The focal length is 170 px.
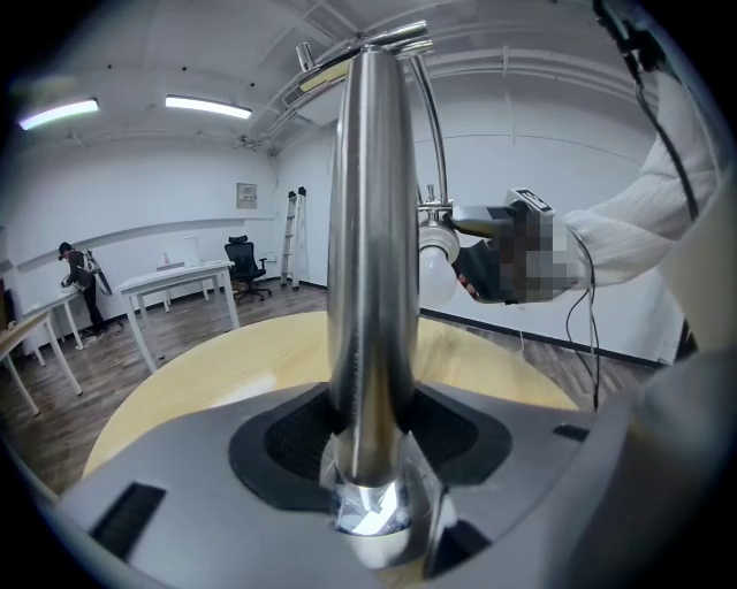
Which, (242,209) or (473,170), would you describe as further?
(242,209)

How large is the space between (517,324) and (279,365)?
2353 mm

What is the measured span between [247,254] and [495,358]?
3550mm

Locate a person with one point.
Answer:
[80, 276]

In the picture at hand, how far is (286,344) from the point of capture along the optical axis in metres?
0.273

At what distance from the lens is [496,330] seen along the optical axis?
181.3 cm

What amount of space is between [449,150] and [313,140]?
2.564 meters

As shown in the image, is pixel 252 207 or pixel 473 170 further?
pixel 252 207

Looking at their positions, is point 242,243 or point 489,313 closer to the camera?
point 489,313

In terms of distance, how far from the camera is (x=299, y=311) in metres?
2.259

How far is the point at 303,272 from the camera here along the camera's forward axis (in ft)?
11.549

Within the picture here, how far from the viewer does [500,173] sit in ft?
4.546

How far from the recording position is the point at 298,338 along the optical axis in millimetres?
291

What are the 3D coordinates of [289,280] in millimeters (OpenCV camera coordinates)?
(-1809, -339, 3603)

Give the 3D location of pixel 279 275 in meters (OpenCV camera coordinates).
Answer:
(-2.333, -0.505, 4.060)

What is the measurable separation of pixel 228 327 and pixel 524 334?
3.426 metres

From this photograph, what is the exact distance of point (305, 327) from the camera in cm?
32.8

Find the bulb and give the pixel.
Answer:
[437, 254]

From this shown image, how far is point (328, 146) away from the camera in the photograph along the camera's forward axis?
243.7 centimetres
